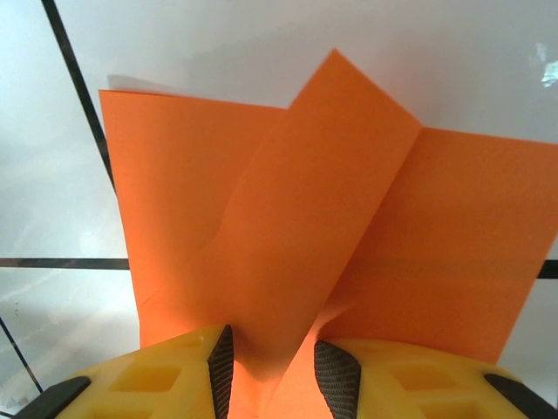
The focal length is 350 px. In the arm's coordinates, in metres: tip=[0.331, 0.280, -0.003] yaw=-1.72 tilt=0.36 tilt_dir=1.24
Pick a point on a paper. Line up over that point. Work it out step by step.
Paper: pixel (305, 218)
Where the gripper would land: (286, 340)
Error right in the image: about 0.006 m
Error up in the image: about 0.039 m
Image right, in the arm's axes = (cos(yaw), sin(yaw)) = (cos(-1.72), sin(-1.72)) = (-0.149, -0.989)
Image up, in the arm's axes = (-sin(yaw), cos(yaw)) = (0.989, -0.149)
Move = error right * image right + error up * image up = 0.006 * (-0.149, -0.989) + 0.039 * (0.989, -0.149) = (0.038, -0.012) m
New position = tip + move = (0.331, 0.280) + (0.038, -0.012) = (0.369, 0.268) m
Distance to move = sqrt(0.038^2 + (-0.012)^2) = 0.040 m
Lined up before the move (within 0.02 m)? 0.040 >= 0.02, so no
